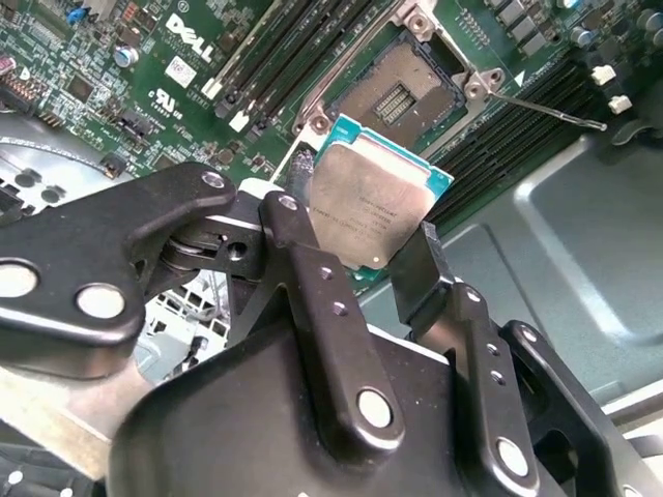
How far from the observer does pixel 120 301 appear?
0.063 metres

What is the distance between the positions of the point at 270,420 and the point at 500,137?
8.76 inches

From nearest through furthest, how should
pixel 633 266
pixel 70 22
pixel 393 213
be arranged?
pixel 393 213 → pixel 633 266 → pixel 70 22

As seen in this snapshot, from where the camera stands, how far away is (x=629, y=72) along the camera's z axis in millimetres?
212

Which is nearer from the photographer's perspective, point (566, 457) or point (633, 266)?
point (566, 457)

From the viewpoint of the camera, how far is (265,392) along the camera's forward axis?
0.065m

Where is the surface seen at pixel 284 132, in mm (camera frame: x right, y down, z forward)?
(-26, -65, 237)

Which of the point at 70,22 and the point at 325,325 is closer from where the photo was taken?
the point at 325,325

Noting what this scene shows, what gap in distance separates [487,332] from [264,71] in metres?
0.174

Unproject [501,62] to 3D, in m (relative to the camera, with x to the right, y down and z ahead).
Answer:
(0.090, -0.096, 0.213)

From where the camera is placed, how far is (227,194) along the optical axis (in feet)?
0.343

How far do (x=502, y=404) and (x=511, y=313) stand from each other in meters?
0.135

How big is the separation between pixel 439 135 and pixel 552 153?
71 millimetres

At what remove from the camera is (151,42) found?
210 mm

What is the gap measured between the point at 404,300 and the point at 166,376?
166mm

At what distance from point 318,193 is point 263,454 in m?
0.098

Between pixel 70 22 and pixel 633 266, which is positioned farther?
pixel 70 22

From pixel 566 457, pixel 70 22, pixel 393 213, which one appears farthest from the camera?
pixel 70 22

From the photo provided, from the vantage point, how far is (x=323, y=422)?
2.46 inches

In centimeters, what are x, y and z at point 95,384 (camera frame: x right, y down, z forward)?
(-3.5, 2.1, 6.0)

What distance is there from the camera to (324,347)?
0.070 metres

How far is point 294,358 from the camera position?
7.4 centimetres

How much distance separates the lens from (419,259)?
14.4 cm
